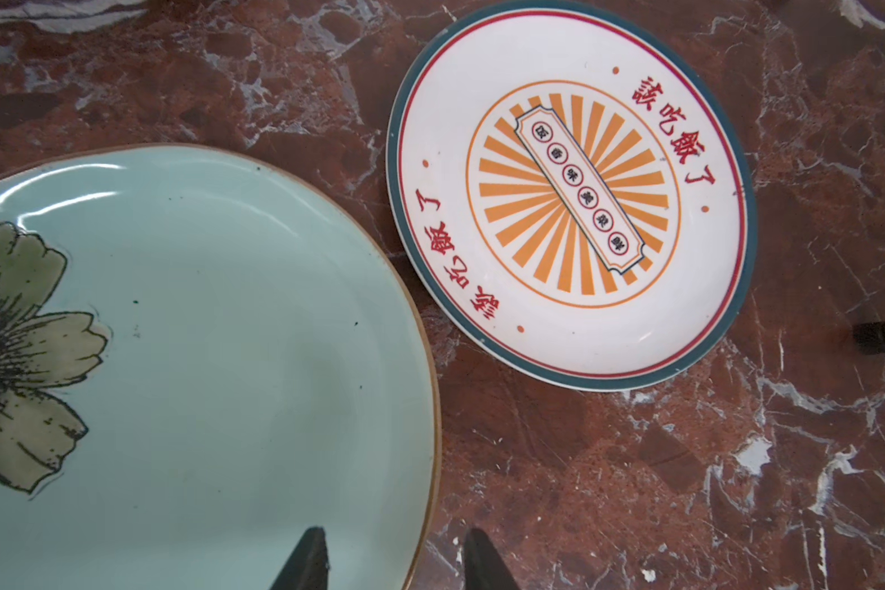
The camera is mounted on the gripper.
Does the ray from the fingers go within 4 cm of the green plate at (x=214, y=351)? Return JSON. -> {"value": false}
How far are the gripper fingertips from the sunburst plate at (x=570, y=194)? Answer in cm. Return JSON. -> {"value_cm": 16.7}
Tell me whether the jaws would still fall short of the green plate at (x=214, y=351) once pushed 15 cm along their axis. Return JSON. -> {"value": false}
